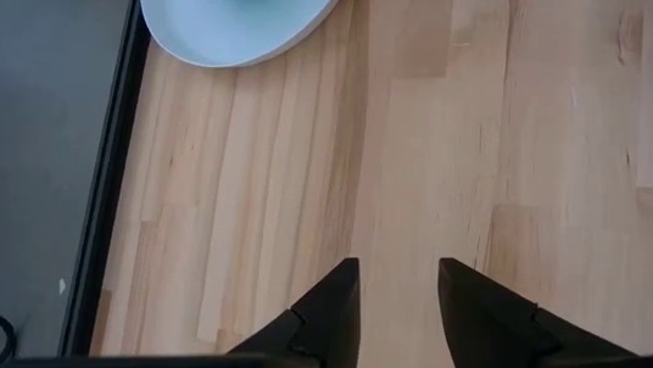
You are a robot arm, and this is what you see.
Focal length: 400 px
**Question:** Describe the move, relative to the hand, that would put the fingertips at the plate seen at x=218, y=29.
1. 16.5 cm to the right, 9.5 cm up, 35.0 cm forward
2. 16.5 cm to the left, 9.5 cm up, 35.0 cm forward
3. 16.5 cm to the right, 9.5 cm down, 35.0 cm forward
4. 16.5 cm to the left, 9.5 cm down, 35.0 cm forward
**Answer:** 2. 16.5 cm to the left, 9.5 cm up, 35.0 cm forward

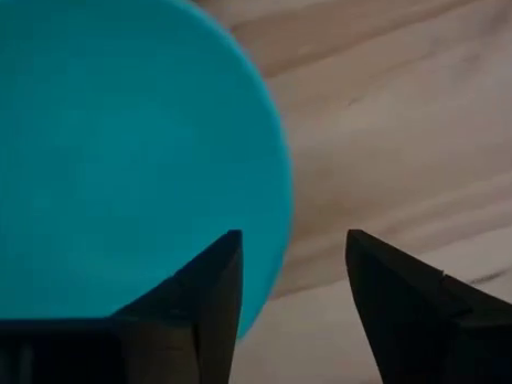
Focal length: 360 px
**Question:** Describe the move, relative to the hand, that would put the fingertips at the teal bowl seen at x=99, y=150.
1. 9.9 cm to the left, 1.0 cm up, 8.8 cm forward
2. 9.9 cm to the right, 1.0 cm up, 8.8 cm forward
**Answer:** 1. 9.9 cm to the left, 1.0 cm up, 8.8 cm forward

